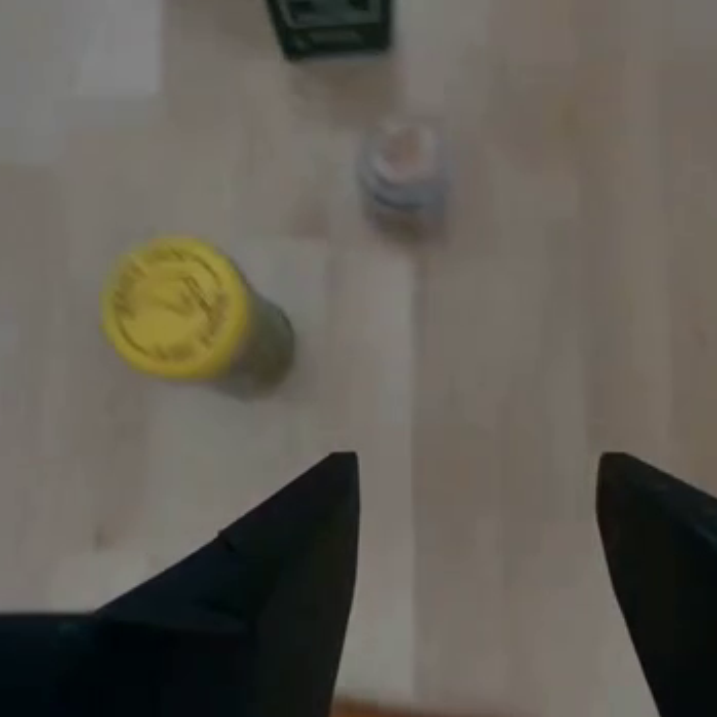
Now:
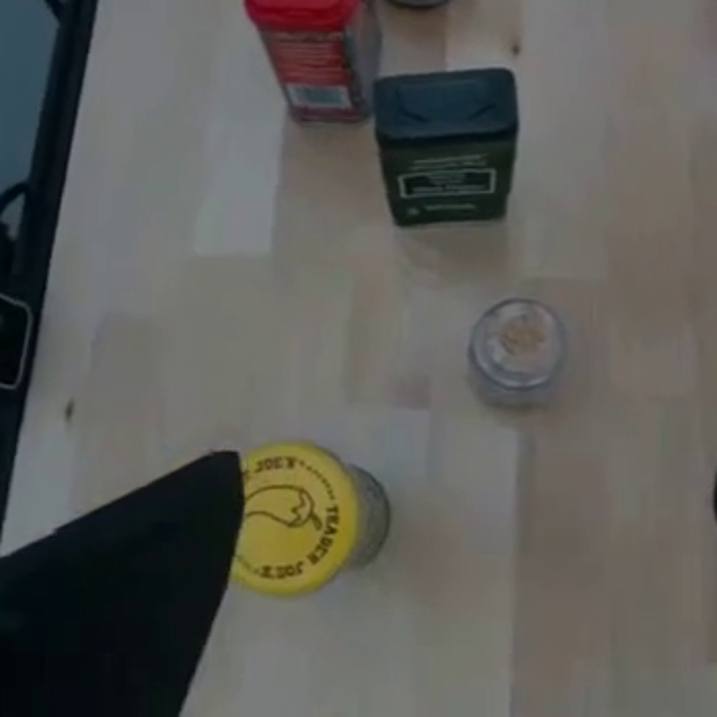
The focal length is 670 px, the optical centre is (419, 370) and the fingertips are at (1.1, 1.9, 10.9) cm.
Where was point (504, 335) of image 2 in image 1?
[387, 151]
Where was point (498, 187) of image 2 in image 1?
[381, 14]
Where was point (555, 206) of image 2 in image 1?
[438, 34]
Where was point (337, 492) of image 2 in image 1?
[225, 280]
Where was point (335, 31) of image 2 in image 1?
out of view
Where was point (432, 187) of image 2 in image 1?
[317, 15]
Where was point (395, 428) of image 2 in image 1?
[295, 258]
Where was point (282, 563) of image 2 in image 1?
[173, 344]
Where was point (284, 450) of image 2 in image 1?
[174, 245]
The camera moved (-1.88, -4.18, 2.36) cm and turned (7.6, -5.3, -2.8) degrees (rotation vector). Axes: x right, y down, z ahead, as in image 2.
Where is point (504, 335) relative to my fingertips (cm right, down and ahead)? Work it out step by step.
In image 1: (387, 151)
Lens distortion: small
Without the rotation = (387, 151) rotated by (-7.6, 5.3, 2.8) degrees = (457, 246)
Shift in y = 246 - 335 = -89 px
Pixels from centre = 246 - 370 = -124 px
Depth = (focal length * move down - pixels from centre * move ahead) / shift = (670 * (-4.18) - (-124) * 2.36) / (-89) = (-2800.6 - (-292.64)) / (-89) = -2507.96 / (-89) = 28.2 cm
Right of the camera = (x - centre x) * depth / focal length = (504 - 419) * 28.2 / 670 = 3.6 cm
Down from the camera = (y - centre y) * depth / focal length = (335 - 370) * 28.2 / 670 = -1.5 cm
From the fingertips = (right, down, depth) - fingertips = (3.6, -1.5, 28.2) - (1.1, 1.9, 10.9) = (2.5, -3.4, 17.3) cm
Between the fingers? no
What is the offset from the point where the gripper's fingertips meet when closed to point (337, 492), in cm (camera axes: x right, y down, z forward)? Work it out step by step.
In image 1: (225, 280)
Lens distortion: small
Without the rotation = (225, 280) rotated by (-7.6, 5.3, 2.8) degrees = (294, 363)
Shift in y = 363 - 492 = -129 px
Pixels from centre = 363 - 370 = -7 px
Depth = (focal length * move down - pixels from centre * move ahead) / shift = (670 * (-4.18) - (-7) * 2.36) / (-129) = (-2800.6 - (-16.52)) / (-129) = -2784.08 / (-129) = 21.6 cm
Right of the camera = (x - centre x) * depth / focal length = (337 - 419) * 21.6 / 670 = -2.6 cm
Down from the camera = (y - centre y) * depth / focal length = (492 - 370) * 21.6 / 670 = 3.9 cm
From the fingertips = (right, down, depth) - fingertips = (-2.6, 3.9, 21.6) - (1.1, 1.9, 10.9) = (-3.7, 2.0, 10.7) cm
Between the fingers? no
